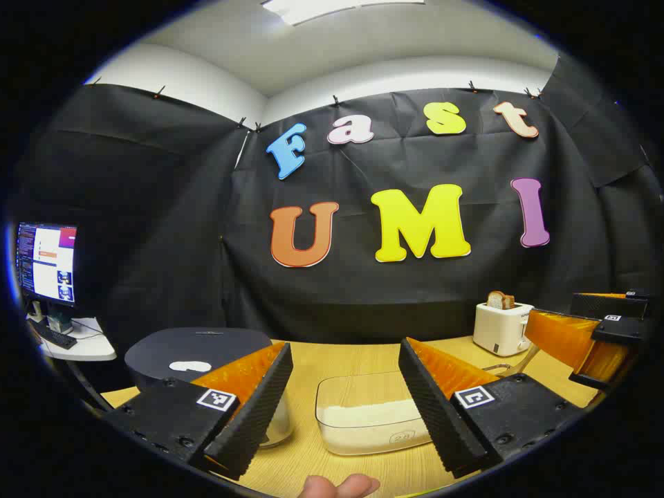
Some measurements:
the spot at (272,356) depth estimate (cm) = 13.0
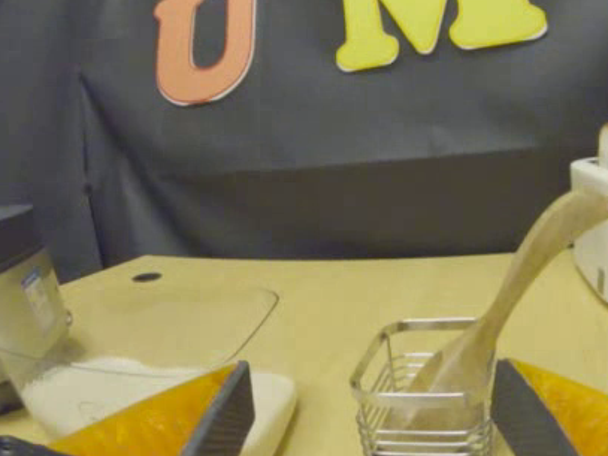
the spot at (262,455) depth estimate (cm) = 30.1
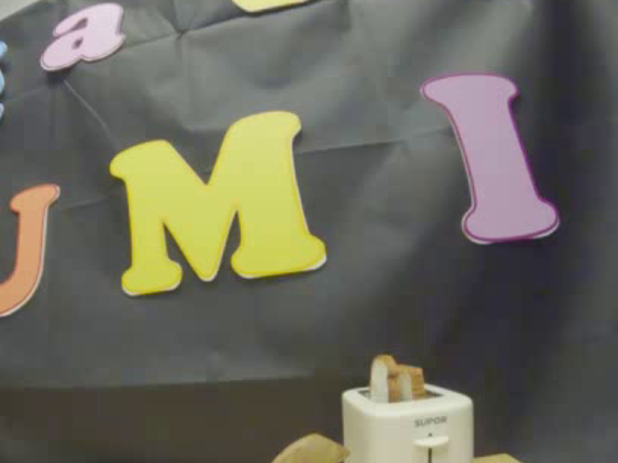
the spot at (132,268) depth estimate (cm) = 82.1
